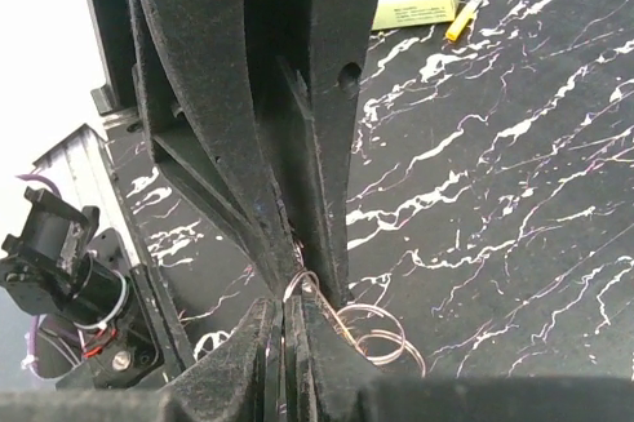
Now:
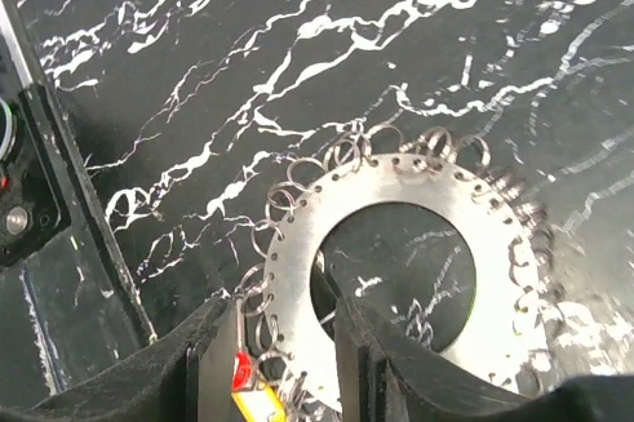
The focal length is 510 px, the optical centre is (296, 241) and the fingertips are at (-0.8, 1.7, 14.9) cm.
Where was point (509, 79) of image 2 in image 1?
[486, 242]
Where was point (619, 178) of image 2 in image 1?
[571, 299]
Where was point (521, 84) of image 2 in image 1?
[495, 245]
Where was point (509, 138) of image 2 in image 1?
[492, 279]
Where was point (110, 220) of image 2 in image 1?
[198, 356]
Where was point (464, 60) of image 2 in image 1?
[455, 232]
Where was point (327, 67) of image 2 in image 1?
[362, 242]
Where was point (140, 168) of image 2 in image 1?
[223, 317]
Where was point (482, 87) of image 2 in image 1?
[469, 248]
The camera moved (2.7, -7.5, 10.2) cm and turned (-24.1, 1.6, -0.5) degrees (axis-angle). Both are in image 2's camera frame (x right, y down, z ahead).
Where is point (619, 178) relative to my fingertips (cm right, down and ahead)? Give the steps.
In image 1: (571, 299)
Lens distortion: small
Without the rotation = (571, 299) rotated by (24.1, -1.6, 0.5) degrees = (564, 82)
Parallax in y = 82 - 178 = -96 px
Pixels from centre = 82 - 241 = -159 px
Depth = (focal length * move down - pixels from centre * move ahead) / parallax = (510 * (-7.5) - (-159) * 10.2) / (-96) = (-3825 - (-1621.8)) / (-96) = -2203.2 / (-96) = 22.9 cm
Right of the camera ≈ 14.7 cm
Down from the camera ≈ -2.8 cm
From the fingertips = (right, down, depth) - fingertips = (14.7, -2.8, 22.9) - (-0.8, 1.7, 14.9) = (15.5, -4.5, 8.0) cm
Between the fingers? no
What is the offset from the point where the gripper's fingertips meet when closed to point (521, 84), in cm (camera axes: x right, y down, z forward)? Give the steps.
In image 1: (495, 245)
Lens distortion: small
Without the rotation = (495, 245) rotated by (24.1, -1.6, 0.5) degrees = (497, 21)
Parallax in y = 21 - 84 = -63 px
Pixels from centre = 21 - 241 = -220 px
Depth = (focal length * move down - pixels from centre * move ahead) / parallax = (510 * (-7.5) - (-220) * 10.2) / (-63) = (-3825 - (-2244)) / (-63) = -1581 / (-63) = 25.1 cm
Right of the camera = (x - centre x) * depth / focal length = (521 - 296) * 25.1 / 510 = 11.1 cm
Down from the camera = (y - centre y) * depth / focal length = (84 - 241) * 25.1 / 510 = -7.7 cm
From the fingertips = (right, down, depth) - fingertips = (11.1, -7.7, 25.1) - (-0.8, 1.7, 14.9) = (11.9, -9.4, 10.2) cm
Between the fingers? no
